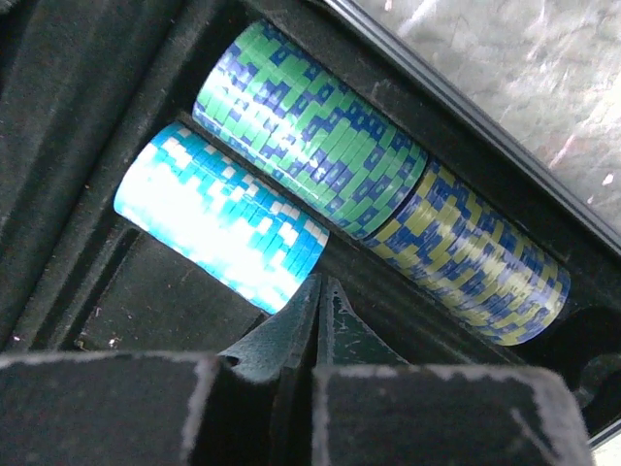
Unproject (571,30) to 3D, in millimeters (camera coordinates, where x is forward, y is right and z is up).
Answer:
(143, 94, 73)

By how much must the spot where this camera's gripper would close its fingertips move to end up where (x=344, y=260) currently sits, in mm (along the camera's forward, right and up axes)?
(31, 10, 6)

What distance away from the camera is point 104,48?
0.373 feet

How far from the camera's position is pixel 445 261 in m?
0.133

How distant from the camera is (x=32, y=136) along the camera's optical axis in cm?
12.2

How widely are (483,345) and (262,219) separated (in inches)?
4.44

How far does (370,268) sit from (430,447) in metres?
0.150

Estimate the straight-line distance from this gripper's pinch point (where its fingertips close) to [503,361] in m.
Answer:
0.094

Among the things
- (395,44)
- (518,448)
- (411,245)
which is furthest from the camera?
(411,245)

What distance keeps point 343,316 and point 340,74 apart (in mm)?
73

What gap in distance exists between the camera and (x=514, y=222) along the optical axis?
13.8cm

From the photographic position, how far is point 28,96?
11.9 centimetres

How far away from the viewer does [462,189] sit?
0.135 metres

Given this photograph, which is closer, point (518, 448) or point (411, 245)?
point (518, 448)

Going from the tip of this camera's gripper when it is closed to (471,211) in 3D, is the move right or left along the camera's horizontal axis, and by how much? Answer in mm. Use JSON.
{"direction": "right", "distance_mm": 47}

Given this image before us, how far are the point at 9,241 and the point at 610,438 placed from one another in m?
0.223

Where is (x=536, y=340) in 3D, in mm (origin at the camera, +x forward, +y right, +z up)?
(168, 95, -45)

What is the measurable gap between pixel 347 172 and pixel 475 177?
0.042 m

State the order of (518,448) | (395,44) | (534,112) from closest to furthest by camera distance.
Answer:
(518,448)
(395,44)
(534,112)

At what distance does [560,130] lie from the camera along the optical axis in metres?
0.156

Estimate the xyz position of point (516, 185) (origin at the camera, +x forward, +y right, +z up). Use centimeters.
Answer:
(13.0, 6.7, 1.5)

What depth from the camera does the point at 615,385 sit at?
0.149m

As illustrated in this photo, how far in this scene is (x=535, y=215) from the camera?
0.134 metres

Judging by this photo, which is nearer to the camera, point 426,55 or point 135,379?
point 135,379

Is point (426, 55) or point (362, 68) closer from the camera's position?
point (362, 68)

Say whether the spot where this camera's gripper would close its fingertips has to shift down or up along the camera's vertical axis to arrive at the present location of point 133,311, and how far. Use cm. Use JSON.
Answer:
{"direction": "down", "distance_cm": 2.0}
